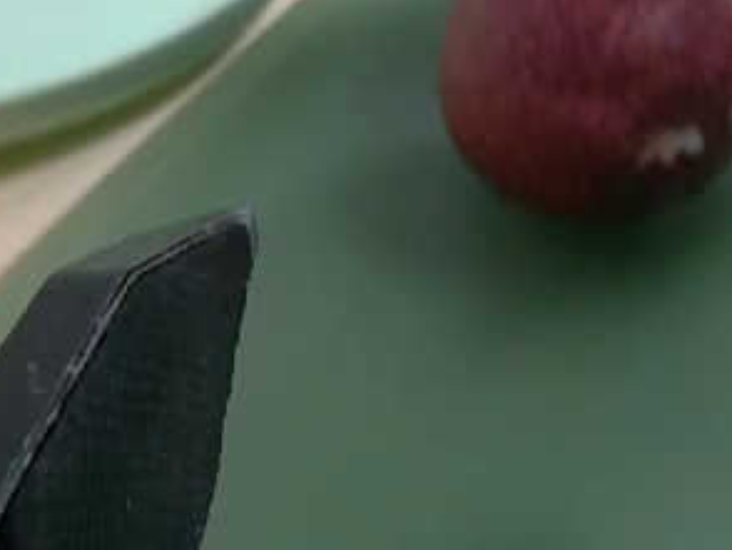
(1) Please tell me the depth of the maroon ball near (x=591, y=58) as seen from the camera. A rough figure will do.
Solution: 16 centimeters
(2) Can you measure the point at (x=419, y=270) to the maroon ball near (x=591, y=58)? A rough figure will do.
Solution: 6 centimeters
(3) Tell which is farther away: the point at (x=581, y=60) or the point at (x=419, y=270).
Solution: the point at (x=419, y=270)
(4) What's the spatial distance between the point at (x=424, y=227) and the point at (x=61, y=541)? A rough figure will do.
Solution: 14 centimeters
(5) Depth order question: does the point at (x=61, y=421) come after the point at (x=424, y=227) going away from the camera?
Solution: no
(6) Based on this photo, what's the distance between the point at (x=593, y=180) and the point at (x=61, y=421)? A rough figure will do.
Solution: 12 centimeters
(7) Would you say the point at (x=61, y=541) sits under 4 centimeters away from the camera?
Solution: no
